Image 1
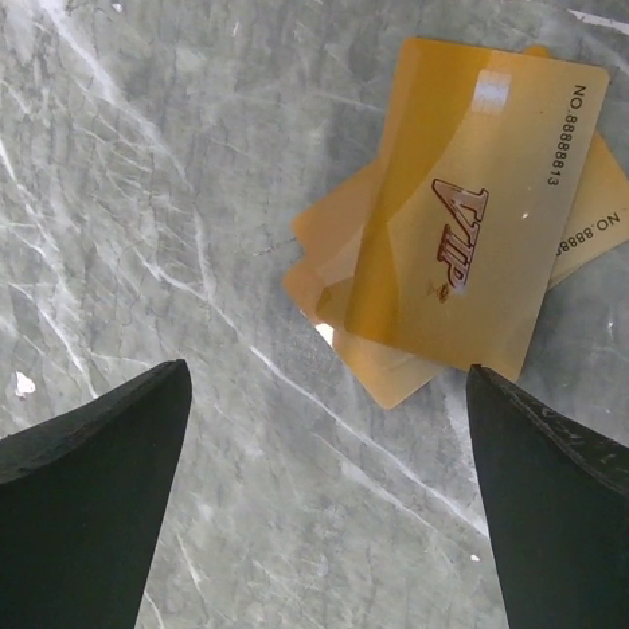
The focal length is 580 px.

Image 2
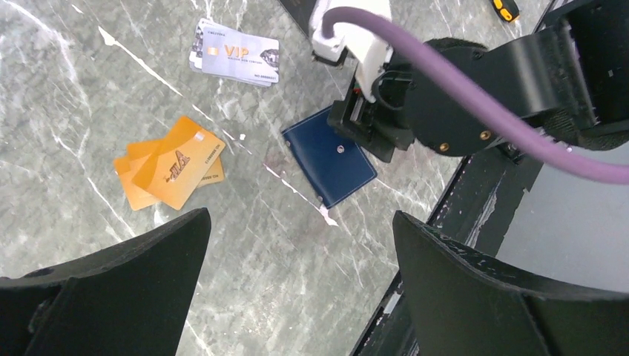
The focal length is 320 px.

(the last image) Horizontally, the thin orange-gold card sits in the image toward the left.
